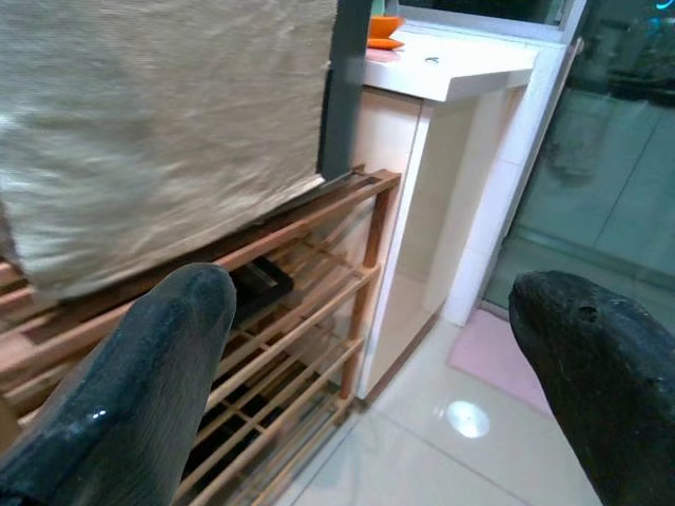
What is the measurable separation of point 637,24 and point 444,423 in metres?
1.081

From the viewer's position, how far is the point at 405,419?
1.016 metres

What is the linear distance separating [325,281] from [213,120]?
1.455ft

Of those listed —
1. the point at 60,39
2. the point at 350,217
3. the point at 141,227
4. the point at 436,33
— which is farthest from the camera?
the point at 436,33

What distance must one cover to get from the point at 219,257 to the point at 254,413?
0.404 meters

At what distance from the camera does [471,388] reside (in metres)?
1.117

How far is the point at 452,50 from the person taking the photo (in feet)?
3.454

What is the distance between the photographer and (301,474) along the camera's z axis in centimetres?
88.2

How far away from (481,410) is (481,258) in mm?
411

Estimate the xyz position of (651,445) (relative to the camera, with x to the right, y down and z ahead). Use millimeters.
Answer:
(46, 28, 61)

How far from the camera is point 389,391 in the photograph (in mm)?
1078

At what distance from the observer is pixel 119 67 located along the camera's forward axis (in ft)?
0.951

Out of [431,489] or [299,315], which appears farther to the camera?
[431,489]

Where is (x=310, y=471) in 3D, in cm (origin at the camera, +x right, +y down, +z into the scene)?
(-5.7, 46.9, 89.1)

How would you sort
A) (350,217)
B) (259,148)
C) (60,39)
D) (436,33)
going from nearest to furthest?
(60,39)
(259,148)
(350,217)
(436,33)

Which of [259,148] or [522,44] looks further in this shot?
[522,44]

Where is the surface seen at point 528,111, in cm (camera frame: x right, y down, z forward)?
(46.7, -34.2, 101.7)

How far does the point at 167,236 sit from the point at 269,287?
297 mm

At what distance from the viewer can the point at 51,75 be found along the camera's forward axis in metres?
0.261

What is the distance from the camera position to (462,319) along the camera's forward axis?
1308mm

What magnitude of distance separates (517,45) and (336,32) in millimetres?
716

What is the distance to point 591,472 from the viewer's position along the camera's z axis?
0.077 m

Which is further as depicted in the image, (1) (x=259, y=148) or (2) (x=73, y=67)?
(1) (x=259, y=148)
